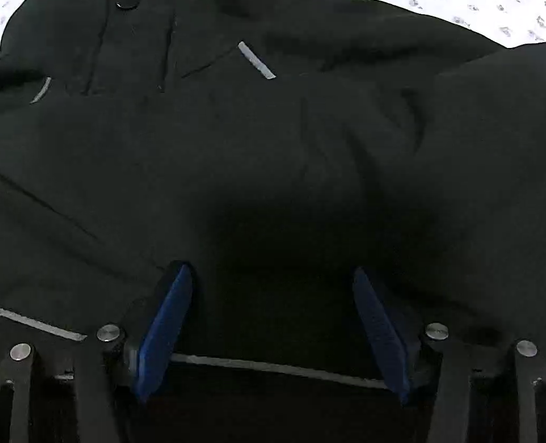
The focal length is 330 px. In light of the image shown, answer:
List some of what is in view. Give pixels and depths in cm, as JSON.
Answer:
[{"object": "bulky black hooded jacket", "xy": [254, 131], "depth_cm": 12.7}]

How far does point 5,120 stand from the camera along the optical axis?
0.432 ft

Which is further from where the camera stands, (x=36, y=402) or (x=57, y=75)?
(x=57, y=75)

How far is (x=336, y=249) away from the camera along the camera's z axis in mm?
120

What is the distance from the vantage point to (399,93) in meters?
0.13

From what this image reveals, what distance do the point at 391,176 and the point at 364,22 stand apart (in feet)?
0.23

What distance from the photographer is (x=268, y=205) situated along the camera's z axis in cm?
12.2

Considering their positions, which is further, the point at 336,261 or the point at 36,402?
the point at 336,261

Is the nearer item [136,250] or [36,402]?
[36,402]

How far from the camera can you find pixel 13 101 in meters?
0.13

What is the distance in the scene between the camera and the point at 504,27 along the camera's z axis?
17.3 centimetres

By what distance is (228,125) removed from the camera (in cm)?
12.8

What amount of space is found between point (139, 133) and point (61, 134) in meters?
0.04

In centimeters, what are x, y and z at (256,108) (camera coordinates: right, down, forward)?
(-0.7, -4.7, 12.9)

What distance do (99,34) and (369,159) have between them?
0.501ft

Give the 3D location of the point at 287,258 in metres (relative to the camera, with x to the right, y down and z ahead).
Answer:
(0.005, 0.014, 0.120)

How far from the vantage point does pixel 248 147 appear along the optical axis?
12.5 cm

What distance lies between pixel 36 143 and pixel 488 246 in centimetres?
21.7
